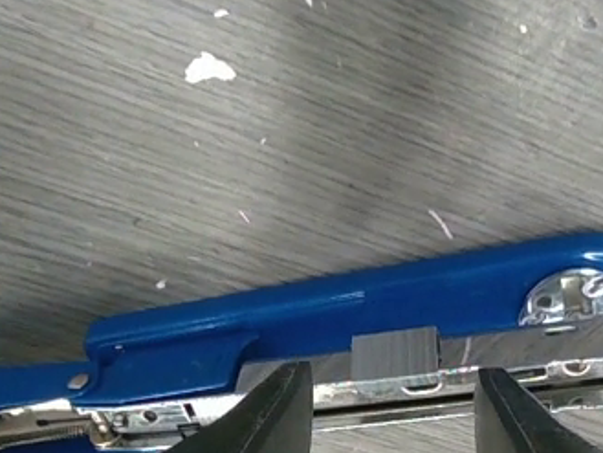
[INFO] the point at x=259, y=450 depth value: 97 millimetres
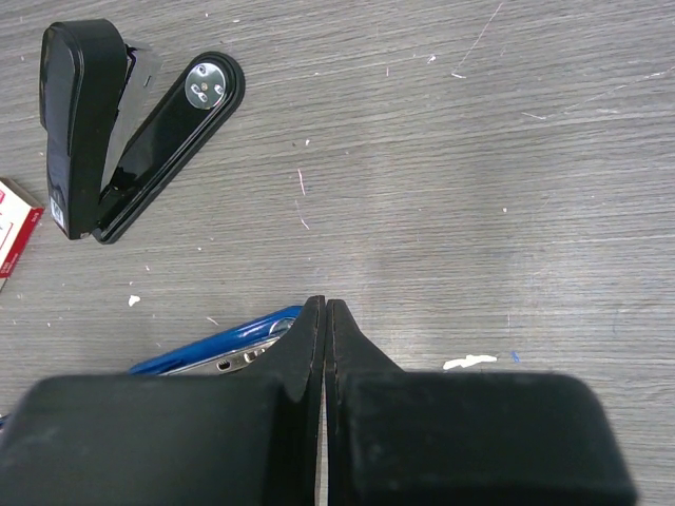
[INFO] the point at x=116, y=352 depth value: 310 millimetres
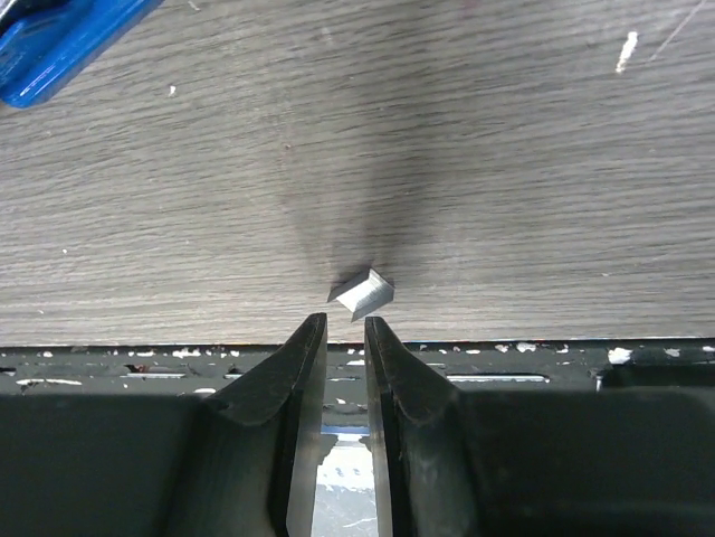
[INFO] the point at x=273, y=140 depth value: 124 millimetres
